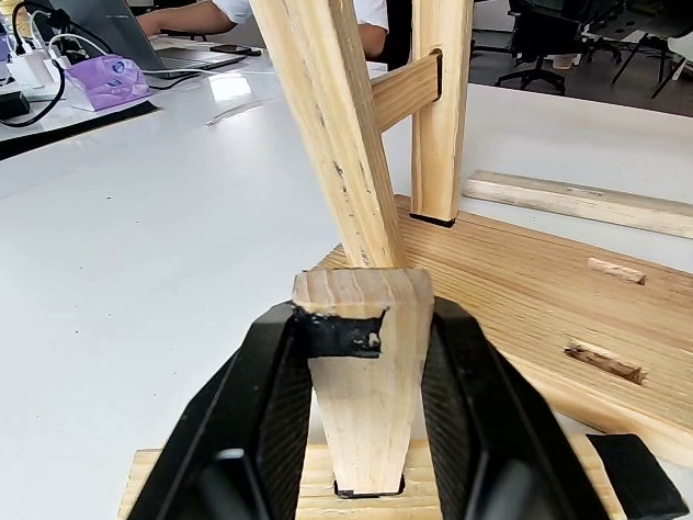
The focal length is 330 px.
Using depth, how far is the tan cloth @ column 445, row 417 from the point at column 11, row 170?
There isn't a tan cloth in this view.
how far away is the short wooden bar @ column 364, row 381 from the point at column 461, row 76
21.3 cm.
